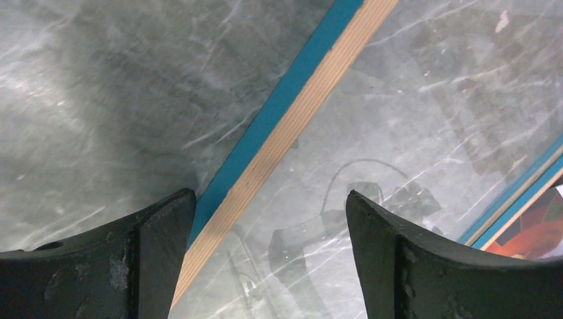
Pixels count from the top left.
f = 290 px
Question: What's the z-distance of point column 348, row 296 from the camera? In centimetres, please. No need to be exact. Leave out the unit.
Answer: 30

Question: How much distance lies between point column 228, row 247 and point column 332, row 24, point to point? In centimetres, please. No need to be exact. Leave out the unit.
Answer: 15

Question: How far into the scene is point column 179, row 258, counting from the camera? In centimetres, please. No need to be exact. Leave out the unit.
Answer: 13

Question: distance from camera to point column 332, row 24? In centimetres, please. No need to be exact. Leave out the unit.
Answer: 14

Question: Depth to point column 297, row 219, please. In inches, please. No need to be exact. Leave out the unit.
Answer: 8

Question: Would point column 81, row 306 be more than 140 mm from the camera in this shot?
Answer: No.

